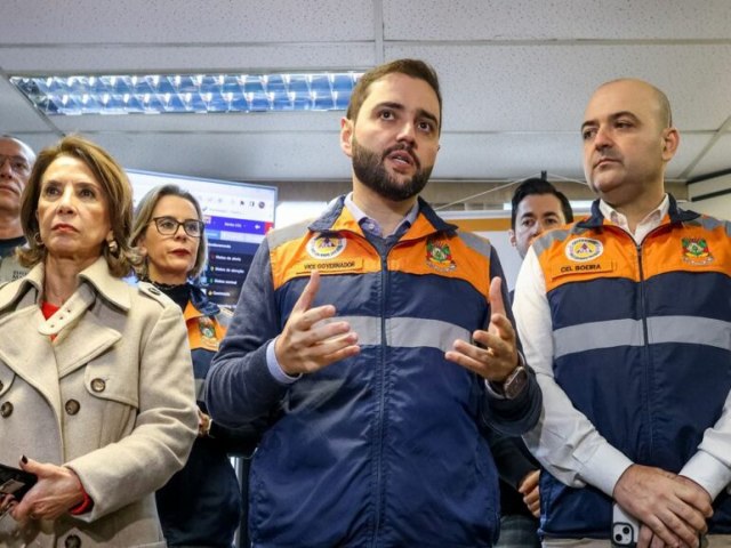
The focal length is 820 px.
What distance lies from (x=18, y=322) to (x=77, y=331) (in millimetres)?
130

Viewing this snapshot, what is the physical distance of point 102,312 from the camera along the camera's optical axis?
192cm

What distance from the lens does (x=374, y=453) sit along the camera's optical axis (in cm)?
161

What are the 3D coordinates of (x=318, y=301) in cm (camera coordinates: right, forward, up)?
(-10, 176, -6)

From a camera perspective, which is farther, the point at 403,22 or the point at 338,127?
the point at 338,127

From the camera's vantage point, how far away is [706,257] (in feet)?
6.72

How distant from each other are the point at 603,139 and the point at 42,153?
146 centimetres

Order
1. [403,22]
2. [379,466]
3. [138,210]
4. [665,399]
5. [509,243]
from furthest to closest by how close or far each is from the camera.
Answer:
1. [509,243]
2. [403,22]
3. [138,210]
4. [665,399]
5. [379,466]

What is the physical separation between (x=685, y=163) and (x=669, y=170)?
0.14 meters

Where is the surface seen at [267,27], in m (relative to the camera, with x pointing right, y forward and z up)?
(-0.42, 3.56, 1.07)

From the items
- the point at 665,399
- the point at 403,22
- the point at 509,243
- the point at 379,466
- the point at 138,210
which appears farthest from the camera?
the point at 509,243

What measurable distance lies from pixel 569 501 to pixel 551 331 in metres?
0.42

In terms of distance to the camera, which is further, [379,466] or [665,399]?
[665,399]

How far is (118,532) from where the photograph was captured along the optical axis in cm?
172

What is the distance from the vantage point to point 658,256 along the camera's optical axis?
205 centimetres

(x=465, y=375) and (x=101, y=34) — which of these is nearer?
(x=465, y=375)

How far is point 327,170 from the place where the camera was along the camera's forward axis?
5238 mm

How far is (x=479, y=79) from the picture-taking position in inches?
155

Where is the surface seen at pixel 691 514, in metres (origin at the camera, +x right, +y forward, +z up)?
(0.70, 1.75, -0.51)

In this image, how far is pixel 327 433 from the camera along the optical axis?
1655mm

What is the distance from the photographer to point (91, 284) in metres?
1.92

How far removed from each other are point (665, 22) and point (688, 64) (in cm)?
41

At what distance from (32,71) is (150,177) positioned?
825 mm
